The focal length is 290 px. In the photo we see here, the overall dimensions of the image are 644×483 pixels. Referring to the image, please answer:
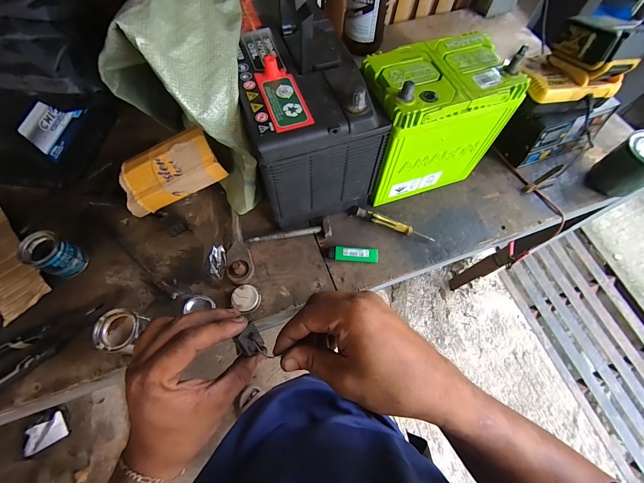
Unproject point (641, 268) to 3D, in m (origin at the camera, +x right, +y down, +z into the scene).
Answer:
(1.462, 0.123, 1.345)

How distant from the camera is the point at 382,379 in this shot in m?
0.204

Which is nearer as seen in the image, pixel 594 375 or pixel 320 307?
pixel 320 307

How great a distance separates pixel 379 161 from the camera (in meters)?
0.423

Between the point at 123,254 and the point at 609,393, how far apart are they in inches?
69.82

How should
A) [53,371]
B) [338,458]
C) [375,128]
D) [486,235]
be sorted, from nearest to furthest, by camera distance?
[338,458] < [375,128] < [53,371] < [486,235]

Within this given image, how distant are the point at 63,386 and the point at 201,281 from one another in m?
0.225

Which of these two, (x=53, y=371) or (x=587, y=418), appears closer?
(x=53, y=371)

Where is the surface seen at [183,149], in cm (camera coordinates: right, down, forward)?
(-20.7, -13.7, 44.0)

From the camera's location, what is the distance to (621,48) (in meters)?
0.415

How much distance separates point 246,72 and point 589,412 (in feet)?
5.277

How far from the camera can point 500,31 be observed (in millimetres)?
750

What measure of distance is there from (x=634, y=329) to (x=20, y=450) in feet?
8.482

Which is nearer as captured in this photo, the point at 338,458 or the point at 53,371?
the point at 338,458

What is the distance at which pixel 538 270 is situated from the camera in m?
1.371

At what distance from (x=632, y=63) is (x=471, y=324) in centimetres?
107.2

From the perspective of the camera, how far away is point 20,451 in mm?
1181

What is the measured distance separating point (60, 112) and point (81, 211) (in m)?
0.172

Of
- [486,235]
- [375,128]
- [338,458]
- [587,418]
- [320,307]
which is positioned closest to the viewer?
[320,307]

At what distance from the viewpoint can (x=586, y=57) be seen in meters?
0.446

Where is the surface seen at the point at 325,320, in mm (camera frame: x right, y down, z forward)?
(3, 60, 222)

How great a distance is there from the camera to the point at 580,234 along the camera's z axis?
139.5cm

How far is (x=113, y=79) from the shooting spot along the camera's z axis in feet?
1.393
